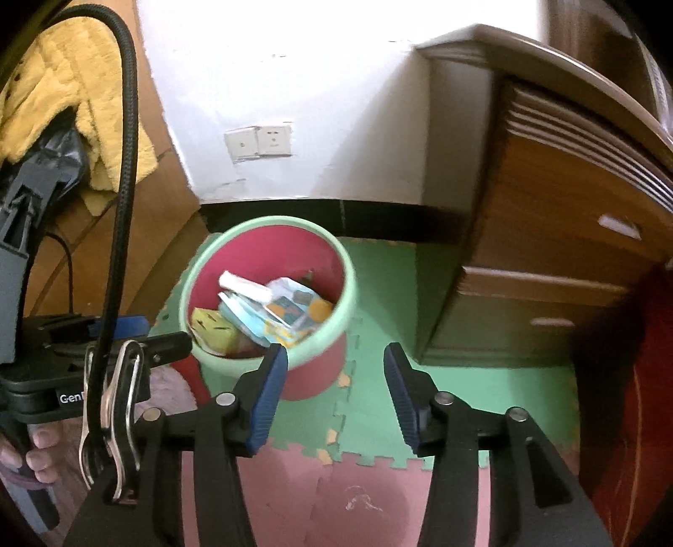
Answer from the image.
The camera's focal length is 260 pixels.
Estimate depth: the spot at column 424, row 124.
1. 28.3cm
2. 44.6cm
2
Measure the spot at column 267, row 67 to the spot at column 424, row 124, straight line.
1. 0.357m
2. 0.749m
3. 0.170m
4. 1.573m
1
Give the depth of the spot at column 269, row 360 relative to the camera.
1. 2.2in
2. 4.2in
2
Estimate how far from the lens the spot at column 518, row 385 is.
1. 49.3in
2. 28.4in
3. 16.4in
3
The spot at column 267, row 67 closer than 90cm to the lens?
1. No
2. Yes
2
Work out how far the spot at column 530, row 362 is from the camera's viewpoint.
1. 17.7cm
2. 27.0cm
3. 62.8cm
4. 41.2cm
4
